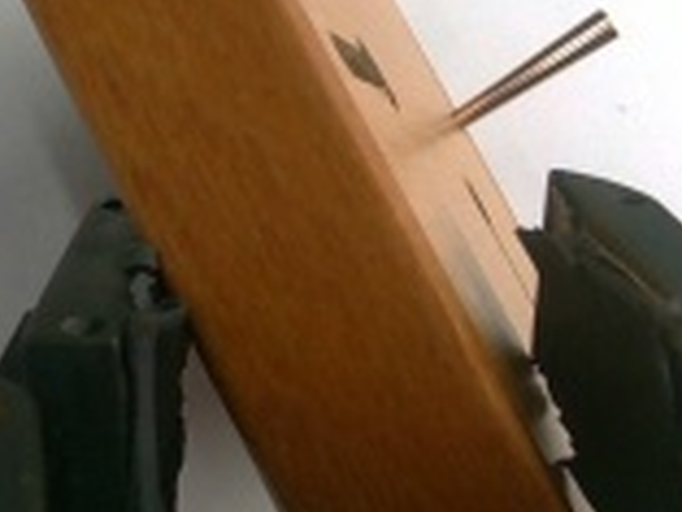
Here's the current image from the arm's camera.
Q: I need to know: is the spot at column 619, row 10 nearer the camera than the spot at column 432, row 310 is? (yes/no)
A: no
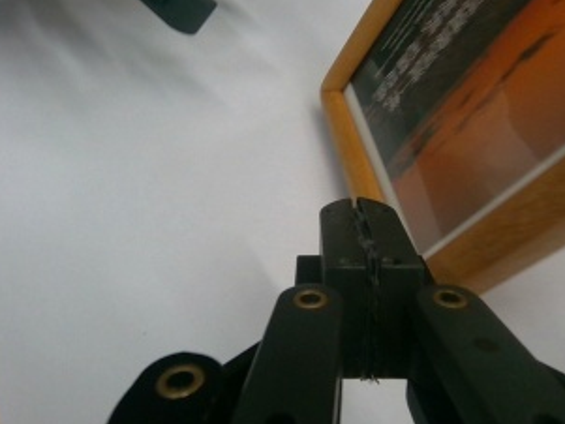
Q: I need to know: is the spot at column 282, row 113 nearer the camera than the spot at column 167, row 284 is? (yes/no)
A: no
